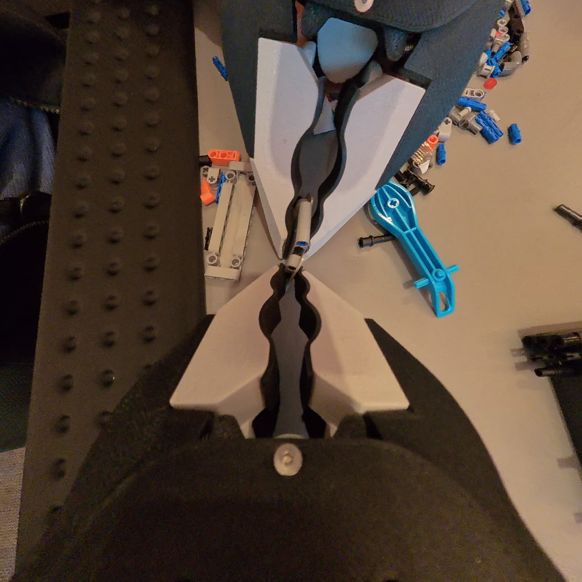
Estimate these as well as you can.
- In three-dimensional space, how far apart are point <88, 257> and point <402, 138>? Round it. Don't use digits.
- Nineteen centimetres
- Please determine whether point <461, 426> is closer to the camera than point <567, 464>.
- Yes
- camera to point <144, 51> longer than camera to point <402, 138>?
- Yes
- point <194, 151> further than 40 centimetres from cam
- No
